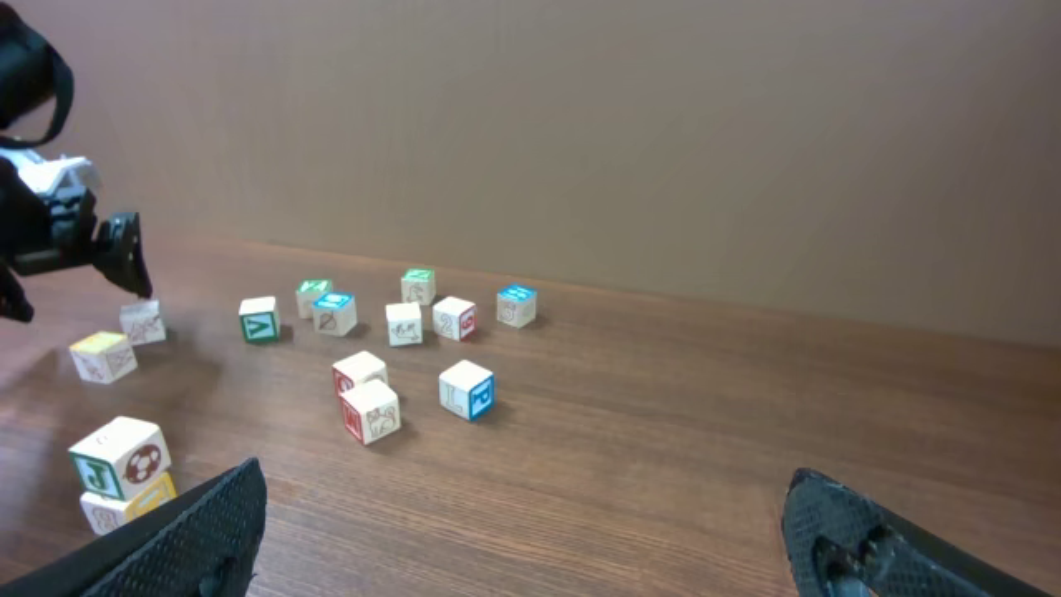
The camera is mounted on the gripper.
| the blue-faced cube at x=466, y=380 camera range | 39.9cm |
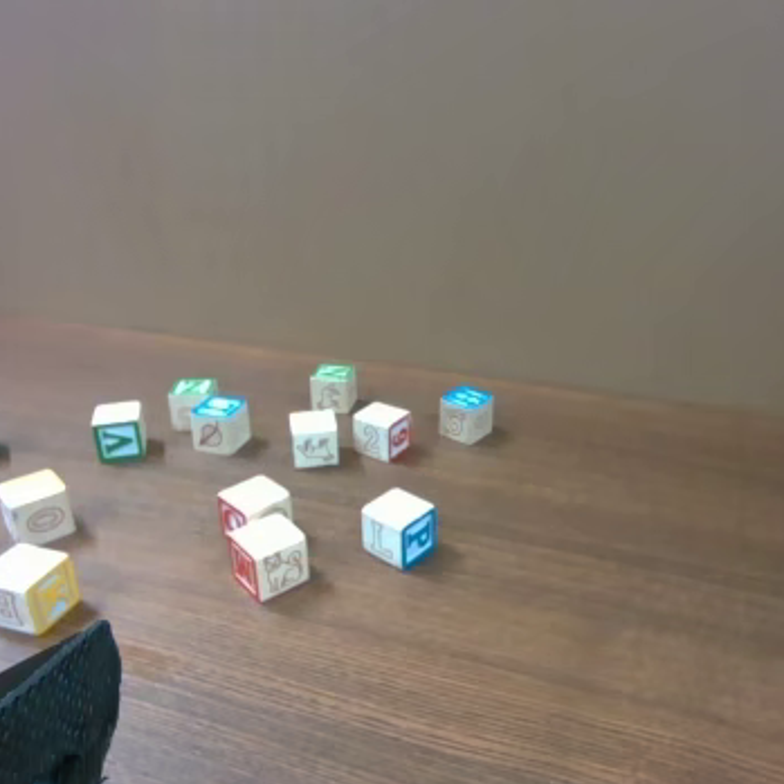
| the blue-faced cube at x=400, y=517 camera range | 39.7cm |
